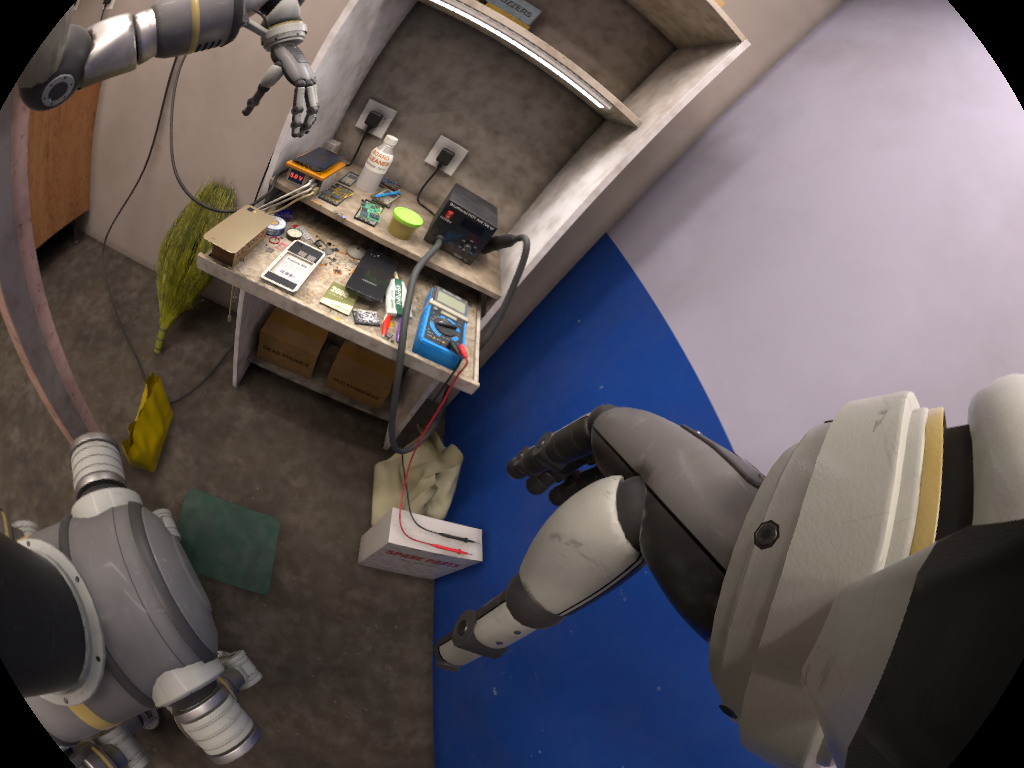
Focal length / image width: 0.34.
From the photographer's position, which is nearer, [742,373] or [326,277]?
[742,373]

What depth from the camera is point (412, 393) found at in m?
1.092

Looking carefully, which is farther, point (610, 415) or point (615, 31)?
point (615, 31)

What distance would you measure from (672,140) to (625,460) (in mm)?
1037

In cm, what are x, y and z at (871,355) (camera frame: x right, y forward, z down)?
(46.0, 27.7, -3.6)

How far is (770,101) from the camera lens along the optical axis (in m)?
0.503

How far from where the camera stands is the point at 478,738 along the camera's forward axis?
0.510 meters

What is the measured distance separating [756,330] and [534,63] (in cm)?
75.4

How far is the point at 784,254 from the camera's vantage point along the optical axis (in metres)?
0.435

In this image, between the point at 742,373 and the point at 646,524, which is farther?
the point at 742,373

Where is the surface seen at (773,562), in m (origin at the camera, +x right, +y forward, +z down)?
(0.032, 0.031, 0.022)

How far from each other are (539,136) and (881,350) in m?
0.844

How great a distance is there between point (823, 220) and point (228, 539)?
4.843 ft

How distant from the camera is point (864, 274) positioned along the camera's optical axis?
0.300 meters

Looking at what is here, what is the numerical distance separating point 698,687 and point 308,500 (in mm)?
1042

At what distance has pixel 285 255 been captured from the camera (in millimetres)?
509

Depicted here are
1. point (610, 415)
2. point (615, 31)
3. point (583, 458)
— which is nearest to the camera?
point (610, 415)

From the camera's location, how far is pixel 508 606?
82 mm

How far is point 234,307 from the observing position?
1.027 m

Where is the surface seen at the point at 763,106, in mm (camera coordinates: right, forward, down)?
(641, 523, -707)

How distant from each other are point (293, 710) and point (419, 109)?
5.032 feet

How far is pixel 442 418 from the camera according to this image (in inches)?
56.33

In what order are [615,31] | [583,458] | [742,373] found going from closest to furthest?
[583,458], [742,373], [615,31]
